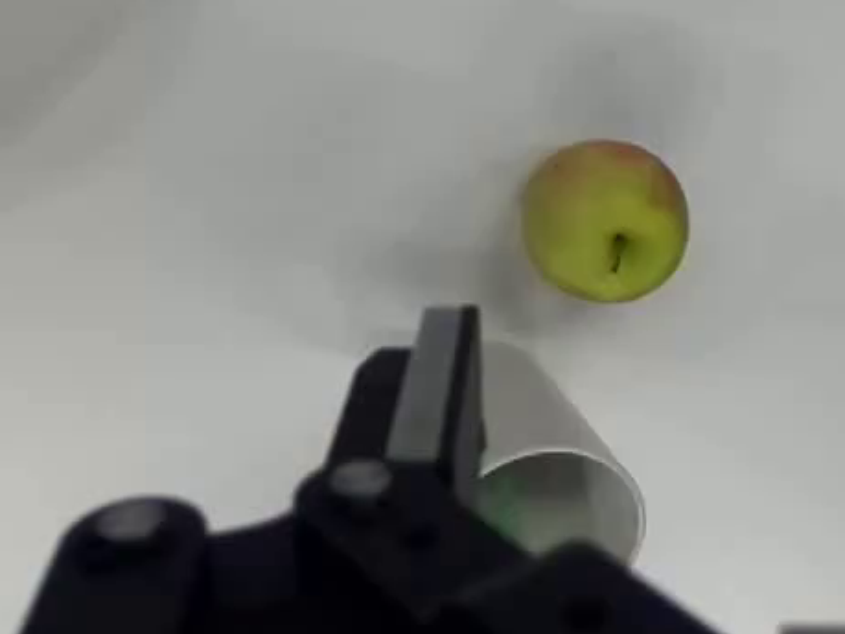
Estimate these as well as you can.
Question: Which half of the picture would contain the red-and-green apple at column 599, row 194, right or left, after a flip that keeps the top and bottom edges where they are?
A) left
B) right
Answer: A) left

Question: Suppose a sheet of paper hides the photo's right half. Would most of the red-and-green apple at column 599, row 194 be hidden?
A) yes
B) no
Answer: A) yes

